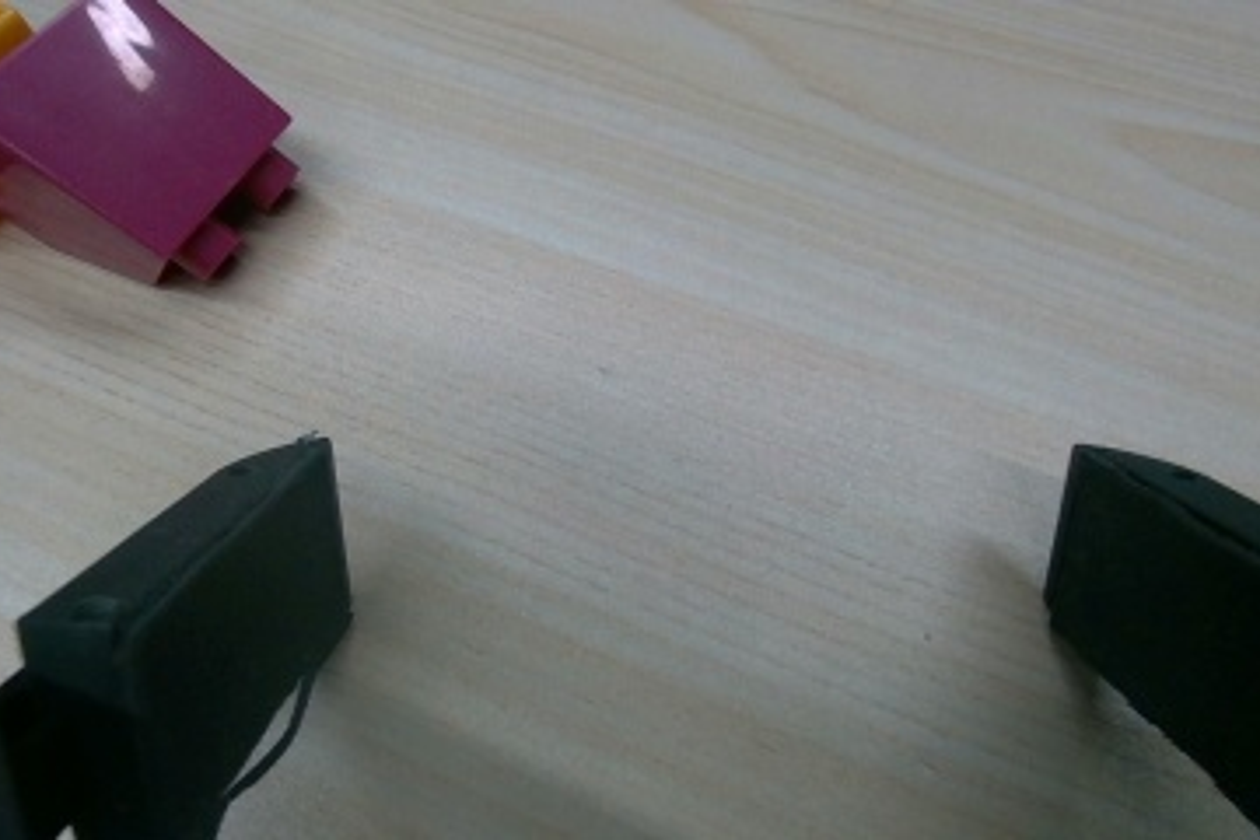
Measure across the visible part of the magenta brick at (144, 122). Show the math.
Actual span ≈ 4.1 cm
Opposite edges: (42, 239), (211, 47)
Span in pixels = √((211 − 42)² + (239 − 47)²) = 256 px
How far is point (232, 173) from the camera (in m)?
0.12
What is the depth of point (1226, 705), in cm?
6.7
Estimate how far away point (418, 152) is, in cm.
13.6
